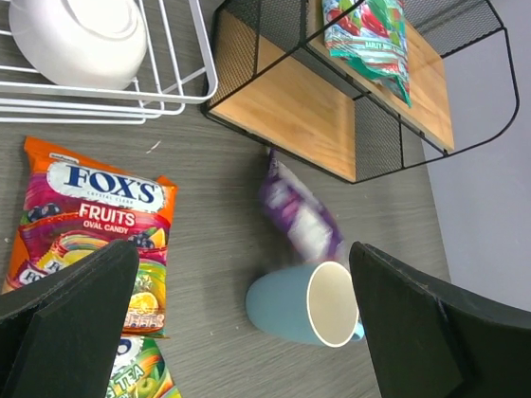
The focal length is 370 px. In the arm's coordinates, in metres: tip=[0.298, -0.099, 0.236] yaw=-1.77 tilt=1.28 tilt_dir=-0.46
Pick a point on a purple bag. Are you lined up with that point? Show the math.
Purple bag: pixel (297, 212)
Where the gripper would land if lowered straight down: (75, 283)
Error right in the image: about 0.209 m
Error up in the image: about 0.084 m
Image right, in the arm's axes = (cos(yaw), sin(yaw)) = (cos(-1.77), sin(-1.77)) = (-0.198, -0.980)
Image up, in the arm's axes = (-sin(yaw), cos(yaw)) = (0.980, -0.198)
Move = error right * image right + error up * image up = 0.209 * (-0.198, -0.980) + 0.084 * (0.980, -0.198) = (0.041, -0.221) m
New position = tip + move = (0.298, -0.099) + (0.041, -0.221) = (0.339, -0.320) m
Distance to move = sqrt(0.041^2 + (-0.221)^2) = 0.225 m
Lined up (within 0.02 m)? 0.225 >= 0.02, so no
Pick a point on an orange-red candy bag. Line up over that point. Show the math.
Orange-red candy bag: pixel (83, 203)
Where the gripper would land if lowered straight down: (75, 283)
Error right in the image: about -0.012 m (measured parallel to the ground, though from here the point appears right of the landing spot)
Error up in the image: about 0.059 m
Image right, in the arm's axes = (cos(yaw), sin(yaw)) = (cos(-1.77), sin(-1.77)) = (-0.198, -0.980)
Image up, in the arm's axes = (-sin(yaw), cos(yaw)) = (0.980, -0.198)
Move = error right * image right + error up * image up = -0.012 * (-0.198, -0.980) + 0.059 * (0.980, -0.198) = (0.060, 0.000) m
New position = tip + move = (0.298, -0.099) + (0.060, 0.000) = (0.358, -0.099) m
Distance to move = sqrt(0.060^2 + 0.000^2) = 0.060 m
Lined up before the move (within 0.02 m)? 0.060 >= 0.02, so no
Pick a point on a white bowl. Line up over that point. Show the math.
White bowl: pixel (77, 27)
Where the gripper would land if lowered straight down: (75, 283)
Error right in the image: about -0.046 m
Error up in the image: about 0.181 m
Image right, in the arm's axes = (cos(yaw), sin(yaw)) = (cos(-1.77), sin(-1.77)) = (-0.198, -0.980)
Image up, in the arm's axes = (-sin(yaw), cos(yaw)) = (0.980, -0.198)
Move = error right * image right + error up * image up = -0.046 * (-0.198, -0.980) + 0.181 * (0.980, -0.198) = (0.186, 0.009) m
New position = tip + move = (0.298, -0.099) + (0.186, 0.009) = (0.484, -0.090) m
Distance to move = sqrt(0.186^2 + 0.009^2) = 0.186 m
Lined up before the move (within 0.02 m)? 0.186 >= 0.02, so no
